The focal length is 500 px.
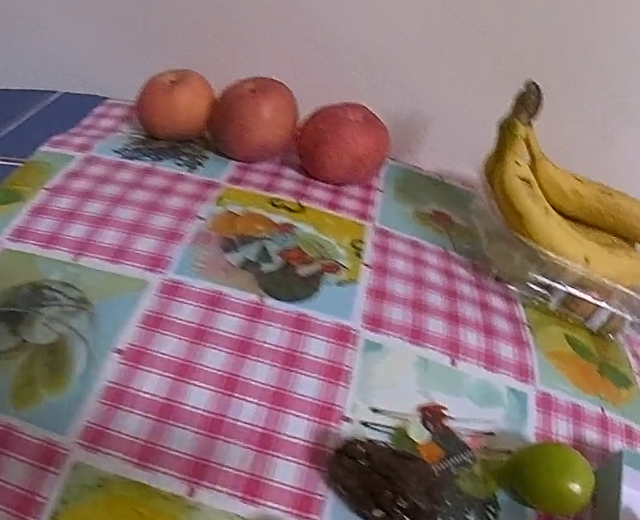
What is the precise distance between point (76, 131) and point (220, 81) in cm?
14.9

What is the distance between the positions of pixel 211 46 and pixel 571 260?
14.67 inches

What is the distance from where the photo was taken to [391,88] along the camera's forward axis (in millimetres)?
460

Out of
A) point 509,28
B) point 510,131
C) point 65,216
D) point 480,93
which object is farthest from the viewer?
point 480,93

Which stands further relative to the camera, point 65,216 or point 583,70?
point 583,70

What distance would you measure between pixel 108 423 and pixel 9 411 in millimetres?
53

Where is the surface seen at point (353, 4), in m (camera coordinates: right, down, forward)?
(0.039, -0.242, 0.420)

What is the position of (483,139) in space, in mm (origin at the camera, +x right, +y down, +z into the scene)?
(163, -127, 470)

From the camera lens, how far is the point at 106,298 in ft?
0.89

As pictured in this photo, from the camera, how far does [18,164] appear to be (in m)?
0.36

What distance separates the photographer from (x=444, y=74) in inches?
17.40

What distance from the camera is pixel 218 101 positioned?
16.02 inches

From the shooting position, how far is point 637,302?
0.33m

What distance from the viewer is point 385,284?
13.02 inches

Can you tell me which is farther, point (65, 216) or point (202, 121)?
point (202, 121)

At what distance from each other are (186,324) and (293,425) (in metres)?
0.08

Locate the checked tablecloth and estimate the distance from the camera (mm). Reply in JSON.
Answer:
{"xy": [230, 388], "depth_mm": 243}

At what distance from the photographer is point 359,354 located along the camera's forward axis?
0.28m
